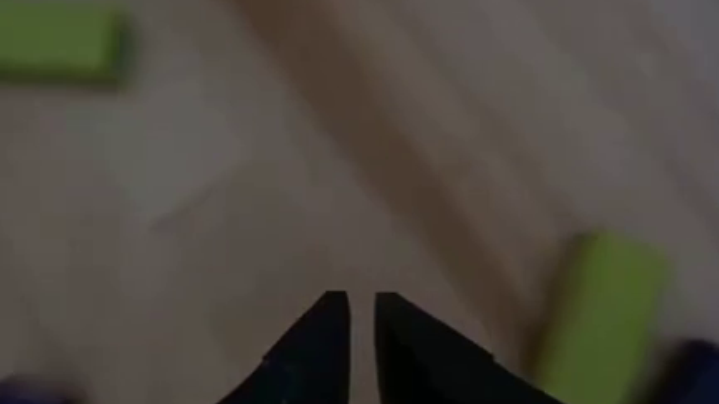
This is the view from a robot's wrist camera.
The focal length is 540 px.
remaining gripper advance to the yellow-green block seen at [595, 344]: 0.039 metres
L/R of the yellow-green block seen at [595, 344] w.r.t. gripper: right
